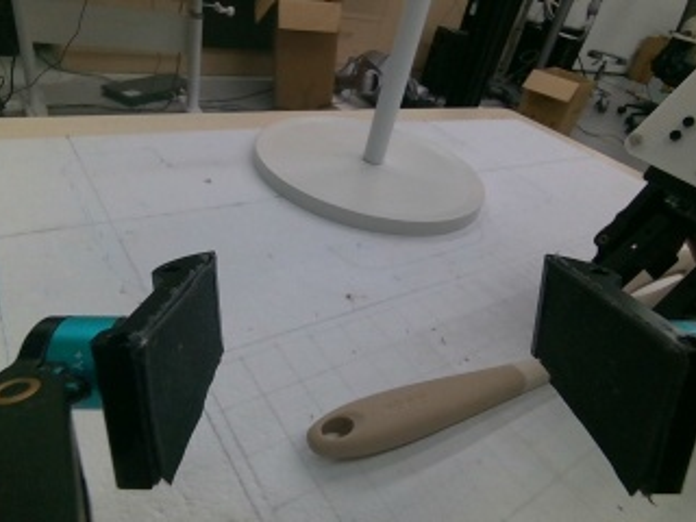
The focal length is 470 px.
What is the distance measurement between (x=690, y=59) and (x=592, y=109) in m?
0.665

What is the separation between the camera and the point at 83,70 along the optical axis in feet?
7.538

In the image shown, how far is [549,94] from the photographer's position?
276.2 cm

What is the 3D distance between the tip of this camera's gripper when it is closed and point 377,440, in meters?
0.103

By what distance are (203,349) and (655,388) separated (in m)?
0.075

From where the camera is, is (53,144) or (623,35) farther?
(623,35)

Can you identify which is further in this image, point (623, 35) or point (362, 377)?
point (623, 35)

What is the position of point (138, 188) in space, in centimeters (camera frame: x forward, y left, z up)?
(33.1, 15.0, 5.2)

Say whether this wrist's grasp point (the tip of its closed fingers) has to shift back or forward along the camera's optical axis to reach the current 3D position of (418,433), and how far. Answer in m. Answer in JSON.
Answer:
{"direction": "forward", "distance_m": 0.092}

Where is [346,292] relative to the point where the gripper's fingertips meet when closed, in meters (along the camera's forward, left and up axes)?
(0.174, 0.007, -0.012)

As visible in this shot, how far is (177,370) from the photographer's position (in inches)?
3.02

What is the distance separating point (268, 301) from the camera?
265 mm

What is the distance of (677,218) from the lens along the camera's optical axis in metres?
0.245

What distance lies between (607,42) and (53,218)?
4514 mm

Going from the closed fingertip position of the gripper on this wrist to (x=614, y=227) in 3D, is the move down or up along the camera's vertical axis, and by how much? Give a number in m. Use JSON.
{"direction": "up", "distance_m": 0.026}

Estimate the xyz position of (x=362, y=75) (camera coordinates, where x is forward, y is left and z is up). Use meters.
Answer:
(2.547, -0.074, 1.003)

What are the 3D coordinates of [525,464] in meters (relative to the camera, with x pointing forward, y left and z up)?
(0.215, -0.080, -0.092)

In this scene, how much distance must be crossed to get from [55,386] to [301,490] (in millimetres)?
141

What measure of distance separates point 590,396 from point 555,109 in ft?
10.095

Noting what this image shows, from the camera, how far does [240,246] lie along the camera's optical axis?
301 millimetres

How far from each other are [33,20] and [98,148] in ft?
5.630

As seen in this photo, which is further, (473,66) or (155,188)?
(473,66)

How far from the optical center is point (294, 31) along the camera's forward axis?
2112 mm

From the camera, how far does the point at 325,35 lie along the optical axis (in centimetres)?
214.8

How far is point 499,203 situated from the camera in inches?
17.40

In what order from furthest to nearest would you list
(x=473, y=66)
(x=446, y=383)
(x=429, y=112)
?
1. (x=473, y=66)
2. (x=429, y=112)
3. (x=446, y=383)

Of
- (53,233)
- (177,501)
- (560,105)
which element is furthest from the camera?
(560,105)
